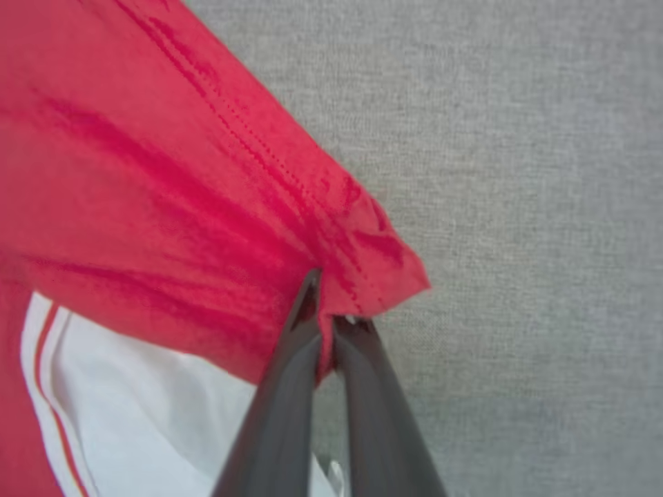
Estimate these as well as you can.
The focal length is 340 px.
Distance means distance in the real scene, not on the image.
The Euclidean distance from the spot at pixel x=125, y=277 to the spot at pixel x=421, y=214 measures 103 millimetres.
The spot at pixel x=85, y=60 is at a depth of 105 millimetres.
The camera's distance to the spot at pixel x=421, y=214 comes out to 117 millimetres.
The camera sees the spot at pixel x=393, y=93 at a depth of 113 millimetres.
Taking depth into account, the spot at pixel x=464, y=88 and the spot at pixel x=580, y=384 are 114 millimetres apart.
